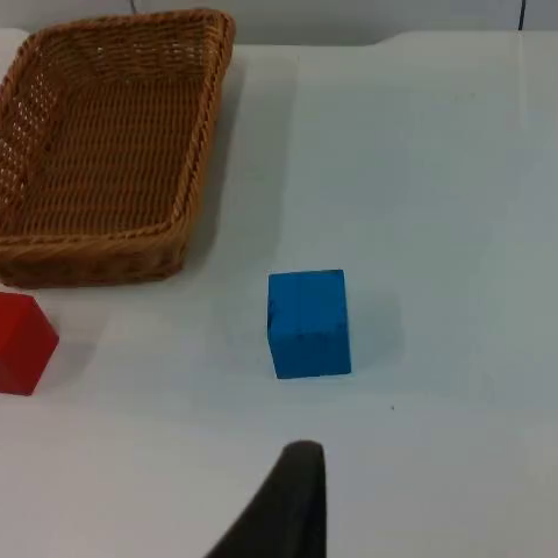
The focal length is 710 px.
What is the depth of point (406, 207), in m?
0.562
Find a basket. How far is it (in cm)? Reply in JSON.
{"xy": [102, 111], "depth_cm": 64.4}
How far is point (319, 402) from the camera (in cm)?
45.1
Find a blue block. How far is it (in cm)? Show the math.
Pixel: (306, 316)
Edge pixels: (303, 272), (311, 376)
Size in the image = sqrt((311 - 303)^2 + (376 - 272)^2) = 104 px
Physical size: about 6.7 cm
Distance from the camera = focal length * physical size / size in the image = 710 * 6.7 / 104 = 45.7 cm
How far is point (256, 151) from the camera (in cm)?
61.6
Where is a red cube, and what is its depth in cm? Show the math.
Pixel: (22, 340)
Edge pixels: (21, 294), (21, 394)
Size in the image = 394 - 294 = 100 px
Physical size: about 6.5 cm
Distance from the camera = focal length * physical size / size in the image = 710 * 6.5 / 100 = 46.1 cm
